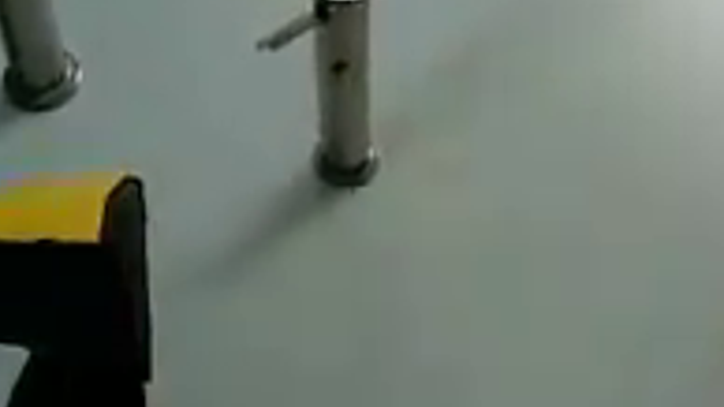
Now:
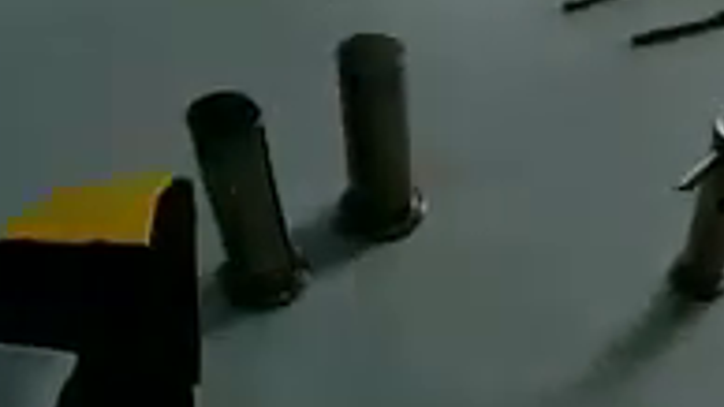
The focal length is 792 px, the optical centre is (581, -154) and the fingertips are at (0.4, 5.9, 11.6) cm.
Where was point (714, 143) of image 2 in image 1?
[315, 1]
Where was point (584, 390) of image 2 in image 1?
[206, 268]
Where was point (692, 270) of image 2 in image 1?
[330, 146]
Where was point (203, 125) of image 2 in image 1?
out of view
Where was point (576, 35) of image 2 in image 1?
out of view
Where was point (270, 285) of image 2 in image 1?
out of view
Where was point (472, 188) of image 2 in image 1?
[134, 60]
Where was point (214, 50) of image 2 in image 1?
out of view
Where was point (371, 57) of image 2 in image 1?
out of view
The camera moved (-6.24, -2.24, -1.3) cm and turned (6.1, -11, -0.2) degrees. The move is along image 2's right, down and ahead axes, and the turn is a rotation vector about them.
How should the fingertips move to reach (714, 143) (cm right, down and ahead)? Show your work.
Match in image 1: (315, 1)
Lens distortion: too large to triangulate
Depth ≈ 19.2 cm
Right of the camera ≈ 3.4 cm
Down from the camera ≈ 7.7 cm
Offset = (right, down, depth) - fingertips = (3.4, 7.7, 19.2) - (0.4, 5.9, 11.6) = (3.0, 1.8, 7.6) cm
Between the fingers? no
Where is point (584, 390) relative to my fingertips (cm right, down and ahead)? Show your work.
Match in image 1: (206, 268)
Lens distortion: too large to triangulate
Depth ≈ 17.3 cm
Right of the camera ≈ 0.1 cm
Down from the camera ≈ 14.3 cm
Offset = (right, down, depth) - fingertips = (0.1, 14.3, 17.3) - (0.4, 5.9, 11.6) = (-0.3, 8.4, 5.7) cm
Between the fingers? no
